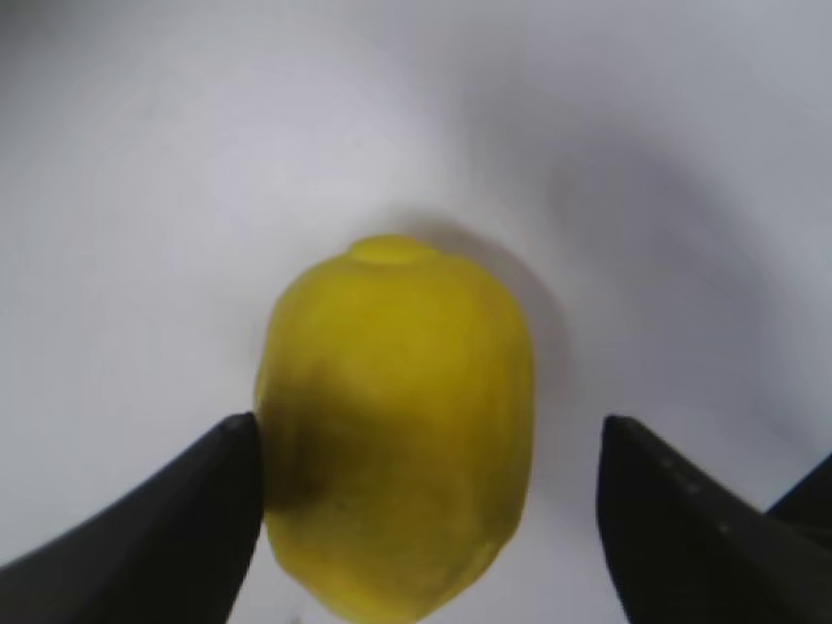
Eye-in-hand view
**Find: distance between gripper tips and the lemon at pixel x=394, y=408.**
1.7 cm away.

